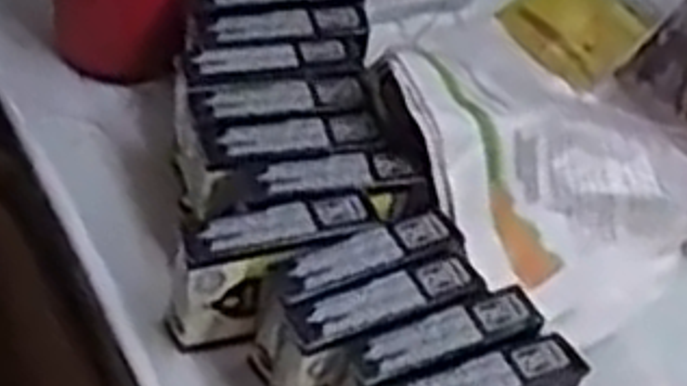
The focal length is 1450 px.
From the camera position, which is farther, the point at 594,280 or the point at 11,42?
the point at 11,42

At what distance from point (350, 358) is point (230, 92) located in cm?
13.0

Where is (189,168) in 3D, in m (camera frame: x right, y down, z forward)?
(-0.061, -0.010, 0.571)

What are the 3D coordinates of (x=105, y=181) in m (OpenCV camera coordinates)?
(-0.103, -0.005, 0.618)

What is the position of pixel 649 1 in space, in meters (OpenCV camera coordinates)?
(0.147, -0.093, 0.715)

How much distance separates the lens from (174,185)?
1.976 feet

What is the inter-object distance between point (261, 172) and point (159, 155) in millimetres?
89

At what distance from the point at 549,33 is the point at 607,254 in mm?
155

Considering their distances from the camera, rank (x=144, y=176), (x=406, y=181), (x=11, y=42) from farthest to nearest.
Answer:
(x=11, y=42) > (x=144, y=176) > (x=406, y=181)

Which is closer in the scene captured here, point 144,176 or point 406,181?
point 406,181

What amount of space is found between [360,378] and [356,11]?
19.3 cm

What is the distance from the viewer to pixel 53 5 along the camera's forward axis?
66.9 centimetres

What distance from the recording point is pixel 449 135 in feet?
1.779

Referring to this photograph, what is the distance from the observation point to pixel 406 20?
699mm

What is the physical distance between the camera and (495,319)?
505mm

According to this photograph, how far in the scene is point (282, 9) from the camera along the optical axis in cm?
60.4

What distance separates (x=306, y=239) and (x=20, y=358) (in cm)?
23.3

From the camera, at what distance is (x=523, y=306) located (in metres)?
0.513

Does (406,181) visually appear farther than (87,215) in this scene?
No

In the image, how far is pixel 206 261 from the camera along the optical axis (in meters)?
0.510

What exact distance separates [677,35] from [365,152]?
0.595 ft

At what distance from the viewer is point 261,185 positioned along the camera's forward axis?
53.4cm

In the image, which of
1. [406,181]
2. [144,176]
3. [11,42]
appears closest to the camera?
[406,181]
